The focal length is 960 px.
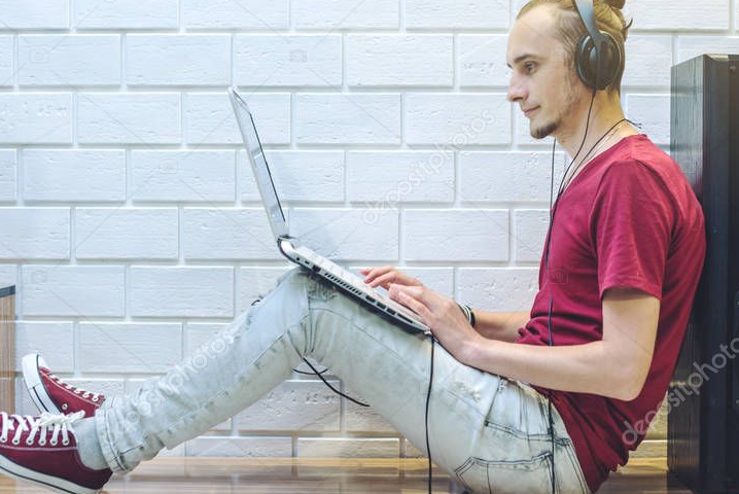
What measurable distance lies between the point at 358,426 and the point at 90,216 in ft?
2.40

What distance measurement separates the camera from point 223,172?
2041 mm

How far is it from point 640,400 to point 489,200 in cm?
58

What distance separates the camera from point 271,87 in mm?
2028

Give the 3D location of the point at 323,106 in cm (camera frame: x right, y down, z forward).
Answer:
(-10, -30, 203)

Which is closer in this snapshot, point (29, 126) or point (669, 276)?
point (669, 276)

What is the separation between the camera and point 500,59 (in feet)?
6.64

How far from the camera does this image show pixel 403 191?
2.03 meters

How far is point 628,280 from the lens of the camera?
4.88 feet

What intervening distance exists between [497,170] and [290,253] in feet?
2.16

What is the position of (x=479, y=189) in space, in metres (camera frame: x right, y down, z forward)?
(0.23, -0.12, 2.04)

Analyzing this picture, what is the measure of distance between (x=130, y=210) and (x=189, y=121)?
0.23 metres

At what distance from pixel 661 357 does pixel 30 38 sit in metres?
1.44

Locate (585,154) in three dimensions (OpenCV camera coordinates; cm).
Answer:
(38, -16, 169)

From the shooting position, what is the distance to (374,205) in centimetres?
204

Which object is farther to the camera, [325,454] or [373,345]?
[325,454]

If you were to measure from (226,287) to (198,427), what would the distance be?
477 mm

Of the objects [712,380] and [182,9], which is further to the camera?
[182,9]

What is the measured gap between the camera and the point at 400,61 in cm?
203

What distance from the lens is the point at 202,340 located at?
2058 mm

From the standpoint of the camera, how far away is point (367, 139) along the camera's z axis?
203 centimetres
